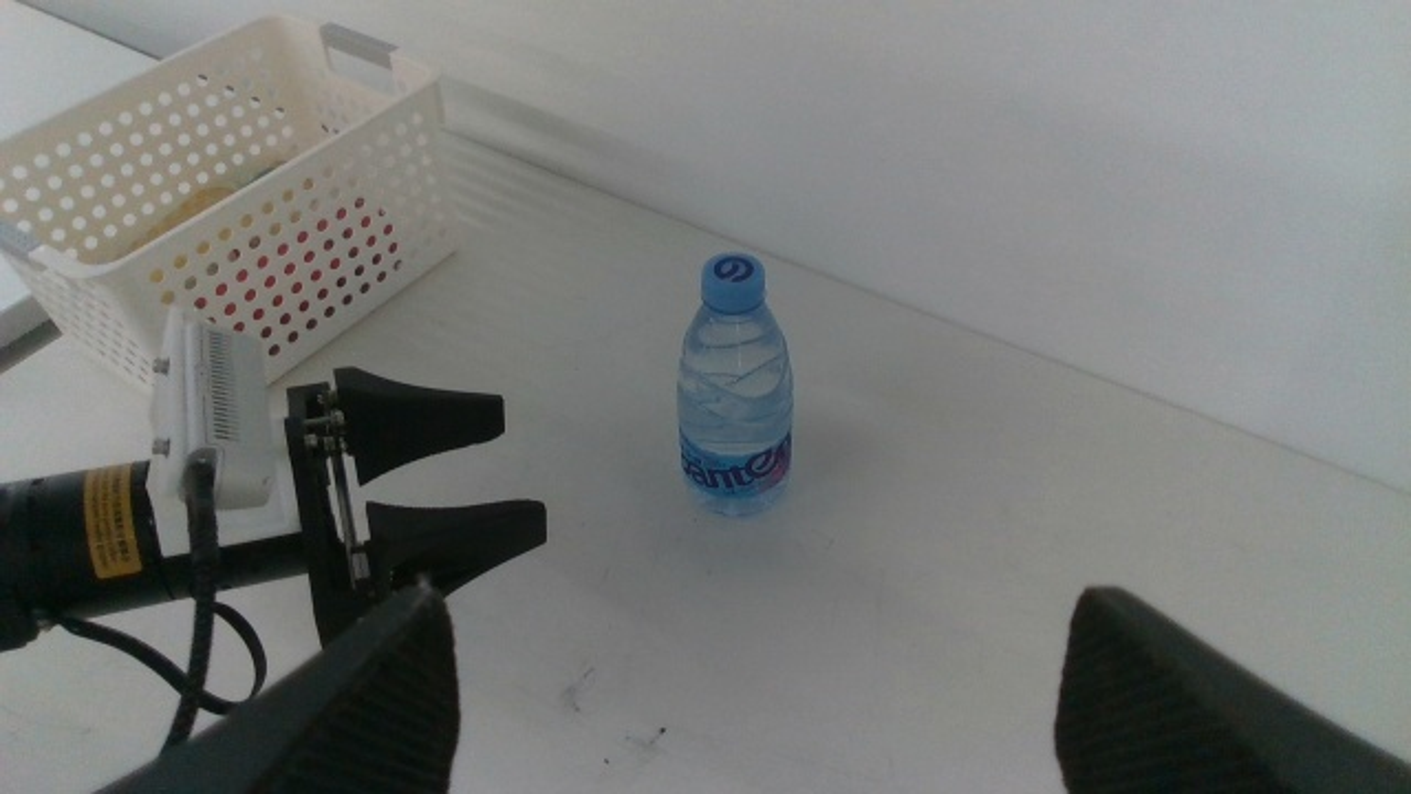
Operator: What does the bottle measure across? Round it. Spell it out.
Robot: six centimetres
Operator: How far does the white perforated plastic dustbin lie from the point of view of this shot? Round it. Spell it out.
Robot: fifty-six centimetres
